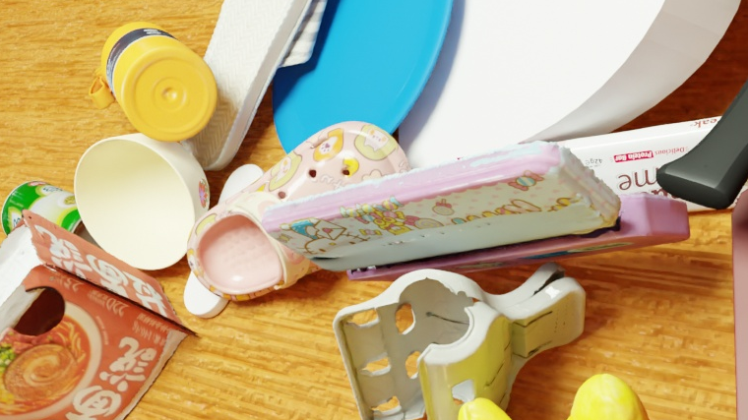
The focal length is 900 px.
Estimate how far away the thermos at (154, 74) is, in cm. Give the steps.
Opposite edges: (102, 49), (212, 116)
Real size parallel to the image plane: about 11.4 cm
Size in pixels = sqrt((212 - 102)^2 + (116 - 49)^2) = 129 px
Distance from the camera = focal length * real size / size in pixels = 900 * 11.4 / 129 = 79.5 cm
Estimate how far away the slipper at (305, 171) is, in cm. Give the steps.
Opposite edges: (202, 285), (397, 142)
Real size parallel to the image plane: about 17.6 cm
Size in pixels = sqrt((397 - 202)^2 + (285 - 142)^2) = 242 px
Distance from the camera = focal length * real size / size in pixels = 900 * 17.6 / 242 = 65.5 cm
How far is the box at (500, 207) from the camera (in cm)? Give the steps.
Opposite edges: (292, 250), (673, 199)
Real size parallel to the image plane: about 22.3 cm
Size in pixels = sqrt((673 - 292)^2 + (250 - 199)^2) = 384 px
Distance from the camera = focal length * real size / size in pixels = 900 * 22.3 / 384 = 52.3 cm
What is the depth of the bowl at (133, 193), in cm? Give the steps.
Opposite edges: (142, 134), (142, 270)
Real size parallel to the image plane: about 11.7 cm
Size in pixels = 270 - 134 = 136 px
Distance from the camera = focal length * real size / size in pixels = 900 * 11.7 / 136 = 77.4 cm
